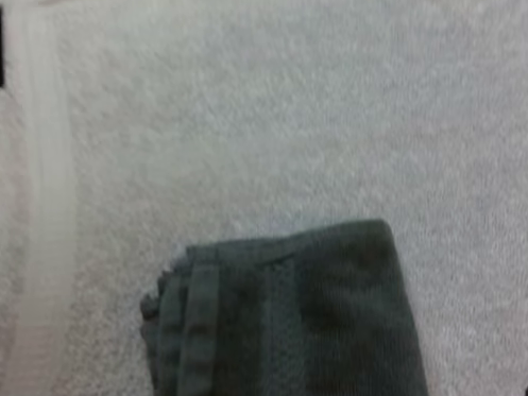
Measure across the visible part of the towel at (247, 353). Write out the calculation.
True size ≈ 14.6 cm
Edge pixels: (150, 369), (415, 327)
Size in the image = √((415 − 150)² + (369 − 327)²) = 268 px
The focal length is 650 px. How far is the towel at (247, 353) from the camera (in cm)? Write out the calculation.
Depth = focal length × true size ÷ size in the image = 650 × 14.6 ÷ 268 = 35.4 cm
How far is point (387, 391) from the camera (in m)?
0.34
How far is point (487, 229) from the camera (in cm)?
39.4
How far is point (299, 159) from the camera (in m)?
0.41
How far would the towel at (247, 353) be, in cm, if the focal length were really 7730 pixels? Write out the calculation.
Depth = focal length × true size ÷ size in the image = 7730 × 14.6 ÷ 268 = 421.1 cm
